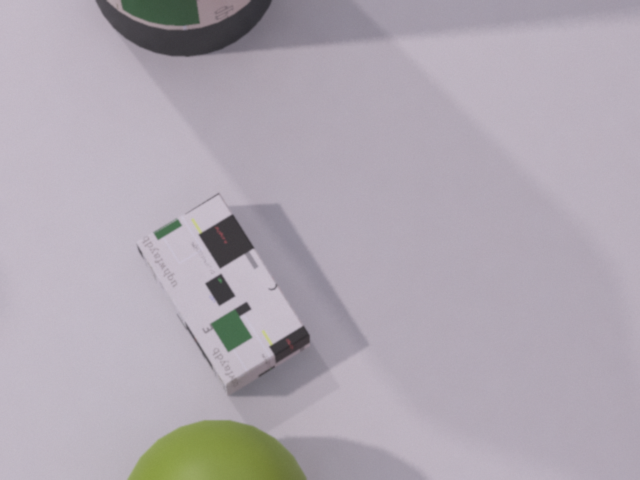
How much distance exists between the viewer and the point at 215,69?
122.7 cm

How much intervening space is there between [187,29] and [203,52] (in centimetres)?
3.7

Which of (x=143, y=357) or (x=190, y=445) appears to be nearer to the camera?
(x=190, y=445)

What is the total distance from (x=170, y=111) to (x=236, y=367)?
12.9cm

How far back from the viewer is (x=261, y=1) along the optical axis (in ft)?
3.98

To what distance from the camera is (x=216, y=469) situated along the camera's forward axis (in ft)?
3.64

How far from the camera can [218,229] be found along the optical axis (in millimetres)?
1184

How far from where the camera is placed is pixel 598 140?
1.22 m

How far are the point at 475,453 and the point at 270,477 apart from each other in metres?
0.11

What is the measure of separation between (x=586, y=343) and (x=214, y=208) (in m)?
0.17

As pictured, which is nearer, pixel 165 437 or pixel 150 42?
pixel 165 437

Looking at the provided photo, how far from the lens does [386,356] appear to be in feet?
3.92

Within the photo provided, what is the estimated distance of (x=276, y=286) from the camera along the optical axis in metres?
1.18

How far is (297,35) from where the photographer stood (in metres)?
1.23

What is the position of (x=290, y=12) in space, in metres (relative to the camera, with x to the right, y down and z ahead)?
(-0.013, -0.104, 1.234)

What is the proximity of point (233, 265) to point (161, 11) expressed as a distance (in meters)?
0.12

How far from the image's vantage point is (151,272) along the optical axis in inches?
47.20

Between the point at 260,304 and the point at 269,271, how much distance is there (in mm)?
15

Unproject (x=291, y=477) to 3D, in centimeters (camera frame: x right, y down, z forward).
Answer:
(-1.2, 9.9, 112.3)

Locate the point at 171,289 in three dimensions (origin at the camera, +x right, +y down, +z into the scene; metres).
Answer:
(-0.065, 0.022, 1.177)
